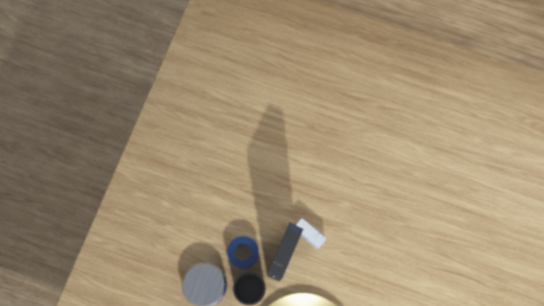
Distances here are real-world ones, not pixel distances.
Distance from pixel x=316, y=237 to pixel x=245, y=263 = 15 centimetres
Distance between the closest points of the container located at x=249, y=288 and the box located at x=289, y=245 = 1 centimetre
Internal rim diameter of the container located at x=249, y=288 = 5 centimetres
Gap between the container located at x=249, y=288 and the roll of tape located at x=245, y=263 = 1 centimetre
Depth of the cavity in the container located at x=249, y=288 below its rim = 7 centimetres
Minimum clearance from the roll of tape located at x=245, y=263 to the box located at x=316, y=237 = 8 centimetres
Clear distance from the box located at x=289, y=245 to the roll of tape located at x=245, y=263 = 3 centimetres
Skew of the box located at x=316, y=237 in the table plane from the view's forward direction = 54 deg
